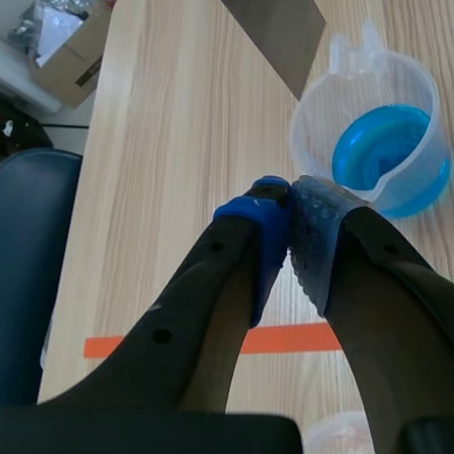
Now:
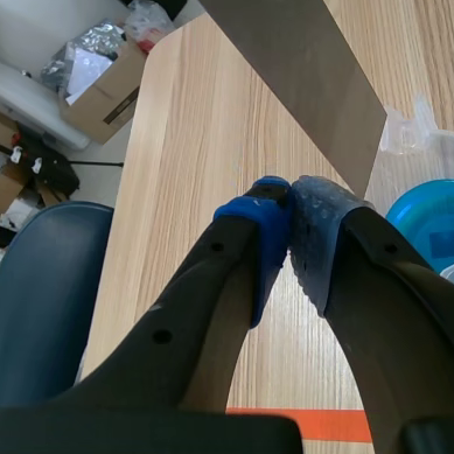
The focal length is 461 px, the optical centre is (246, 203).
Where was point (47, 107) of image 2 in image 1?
[16, 69]
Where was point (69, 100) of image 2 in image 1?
[39, 62]
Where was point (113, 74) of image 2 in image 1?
[84, 33]
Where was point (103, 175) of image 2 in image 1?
[76, 138]
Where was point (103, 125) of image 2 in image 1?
[75, 87]
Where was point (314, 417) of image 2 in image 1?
[270, 333]
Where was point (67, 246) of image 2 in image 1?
[36, 192]
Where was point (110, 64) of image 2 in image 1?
[80, 24]
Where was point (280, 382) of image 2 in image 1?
hidden
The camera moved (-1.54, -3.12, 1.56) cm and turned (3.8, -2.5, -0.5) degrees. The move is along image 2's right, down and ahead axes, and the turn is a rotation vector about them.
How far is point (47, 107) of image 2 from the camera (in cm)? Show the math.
Same point in image 1: (16, 69)
Lens distortion: small
Without the rotation = (16, 69) rotated by (-3.8, 2.5, 0.5) degrees = (45, 102)
Shift in y = 102 - 107 = -5 px, too small to triangulate
Estimated depth ≈ 215.8 cm
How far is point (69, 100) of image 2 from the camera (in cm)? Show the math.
Same point in image 1: (39, 62)
Lens distortion: small
Without the rotation = (39, 62) rotated by (-3.8, 2.5, 0.5) degrees = (67, 95)
Shift in y = 95 - 100 = -5 px, too small to triangulate
Estimated depth ≈ 209.4 cm
